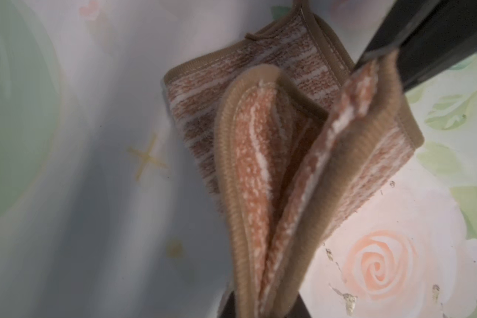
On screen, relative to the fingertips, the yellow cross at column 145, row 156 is higher.
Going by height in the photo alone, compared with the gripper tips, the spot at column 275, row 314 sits lower.
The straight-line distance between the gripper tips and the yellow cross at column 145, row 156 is 124 millimetres.
